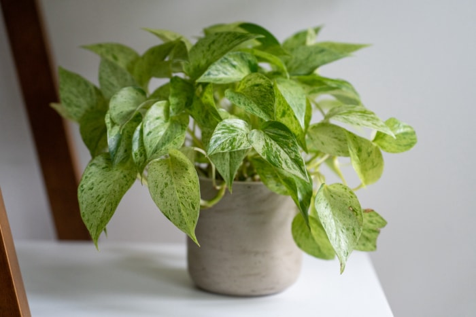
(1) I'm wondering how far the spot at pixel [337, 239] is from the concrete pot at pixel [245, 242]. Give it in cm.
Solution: approximately 17.7 cm
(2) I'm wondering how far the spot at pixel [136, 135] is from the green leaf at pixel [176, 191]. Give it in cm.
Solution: approximately 8.1 cm
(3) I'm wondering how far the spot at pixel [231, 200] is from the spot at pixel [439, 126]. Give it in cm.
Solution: approximately 38.6 cm
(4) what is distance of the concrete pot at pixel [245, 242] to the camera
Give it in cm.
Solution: approximately 93.9 cm
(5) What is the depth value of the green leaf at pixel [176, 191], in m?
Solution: approximately 0.787 m
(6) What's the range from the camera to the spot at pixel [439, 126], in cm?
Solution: approximately 114.6 cm
